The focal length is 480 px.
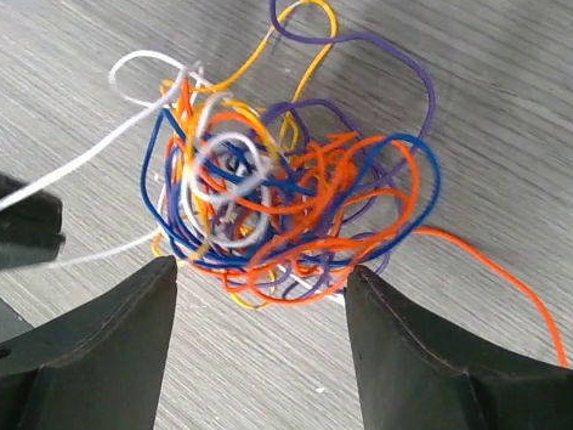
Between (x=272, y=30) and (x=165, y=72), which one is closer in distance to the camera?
(x=272, y=30)

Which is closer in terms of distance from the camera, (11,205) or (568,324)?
(11,205)

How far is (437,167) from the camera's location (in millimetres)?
162

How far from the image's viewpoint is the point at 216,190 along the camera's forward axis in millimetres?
143

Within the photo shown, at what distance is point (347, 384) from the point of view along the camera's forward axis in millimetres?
216

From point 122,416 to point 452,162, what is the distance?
4.91 inches

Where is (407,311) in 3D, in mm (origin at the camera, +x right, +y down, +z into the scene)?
(26, 21, 102)

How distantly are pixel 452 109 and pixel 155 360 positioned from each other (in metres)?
0.117

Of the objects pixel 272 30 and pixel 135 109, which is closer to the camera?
pixel 272 30

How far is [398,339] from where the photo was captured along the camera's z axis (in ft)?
0.293

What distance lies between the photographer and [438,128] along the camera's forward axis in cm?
15.8

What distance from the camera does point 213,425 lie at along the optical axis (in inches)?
10.75

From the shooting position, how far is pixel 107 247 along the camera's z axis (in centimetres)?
25.6

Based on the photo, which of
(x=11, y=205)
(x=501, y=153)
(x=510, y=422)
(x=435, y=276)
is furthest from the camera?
(x=435, y=276)

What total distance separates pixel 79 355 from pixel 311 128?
12.4 cm

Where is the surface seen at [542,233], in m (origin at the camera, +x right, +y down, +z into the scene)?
(0.083, 0.006, 0.156)

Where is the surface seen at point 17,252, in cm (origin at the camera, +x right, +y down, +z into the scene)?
(-6.8, 0.9, 11.7)

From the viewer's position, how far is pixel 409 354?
3.26 inches

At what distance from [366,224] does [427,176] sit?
30 mm

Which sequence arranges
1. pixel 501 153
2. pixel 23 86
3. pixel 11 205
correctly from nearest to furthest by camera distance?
pixel 11 205
pixel 501 153
pixel 23 86

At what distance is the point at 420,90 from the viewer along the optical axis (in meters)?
0.156

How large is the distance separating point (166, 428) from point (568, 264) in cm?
24.8

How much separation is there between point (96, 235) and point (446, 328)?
21.2 centimetres
